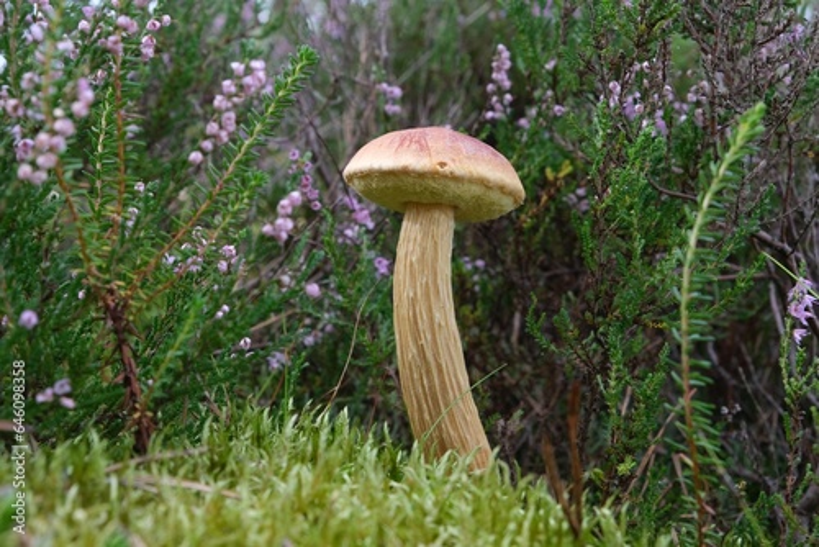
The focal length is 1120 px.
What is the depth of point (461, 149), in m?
0.461
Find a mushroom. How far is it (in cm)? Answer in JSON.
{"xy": [426, 272], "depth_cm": 49.0}
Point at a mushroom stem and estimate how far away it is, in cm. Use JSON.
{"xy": [433, 338], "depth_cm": 48.8}
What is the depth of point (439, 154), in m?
0.455
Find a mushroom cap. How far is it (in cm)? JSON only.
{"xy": [436, 174], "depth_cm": 45.3}
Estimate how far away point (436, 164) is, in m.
0.453
